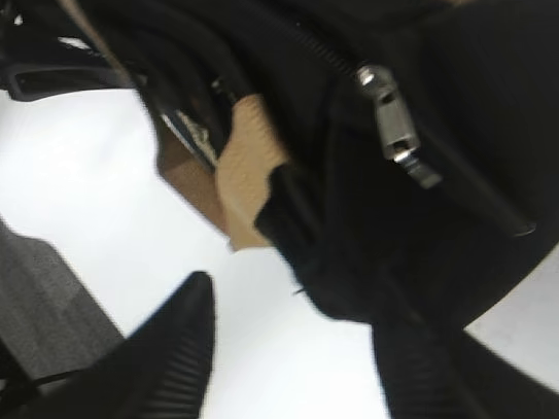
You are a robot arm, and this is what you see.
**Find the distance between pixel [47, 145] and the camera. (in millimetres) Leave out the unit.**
498

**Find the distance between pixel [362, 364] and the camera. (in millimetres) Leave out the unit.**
320

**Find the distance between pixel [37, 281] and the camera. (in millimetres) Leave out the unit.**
1871

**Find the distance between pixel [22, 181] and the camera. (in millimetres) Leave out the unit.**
509

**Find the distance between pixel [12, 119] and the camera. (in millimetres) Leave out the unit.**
532

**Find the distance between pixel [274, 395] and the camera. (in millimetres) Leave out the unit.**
347

